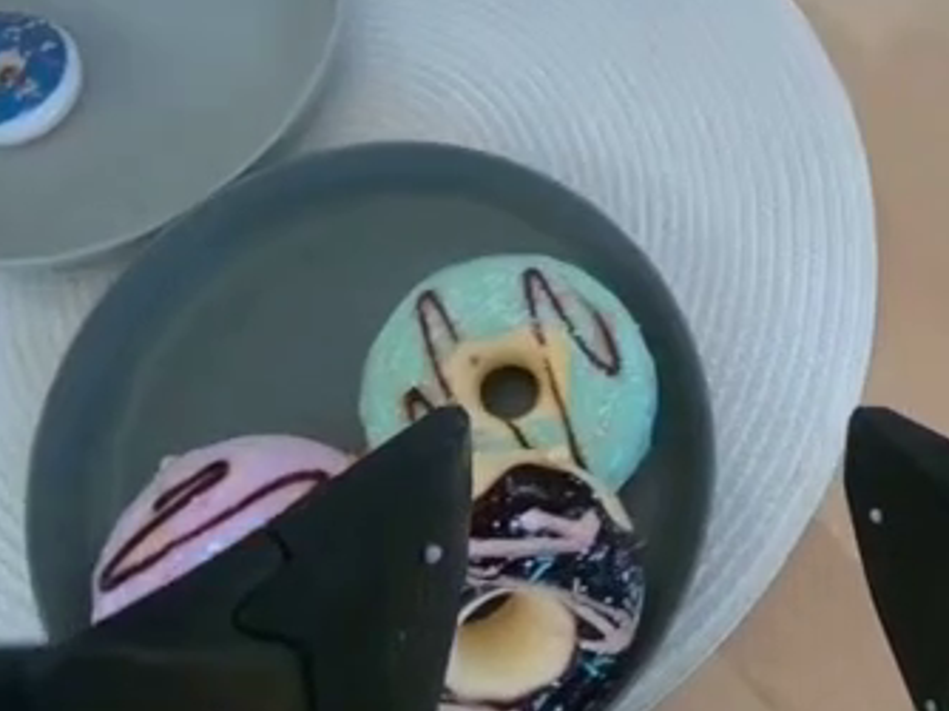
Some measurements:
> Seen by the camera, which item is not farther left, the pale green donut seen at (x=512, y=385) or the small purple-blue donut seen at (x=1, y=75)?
The pale green donut
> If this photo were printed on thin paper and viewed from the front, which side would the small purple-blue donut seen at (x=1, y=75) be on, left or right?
Left
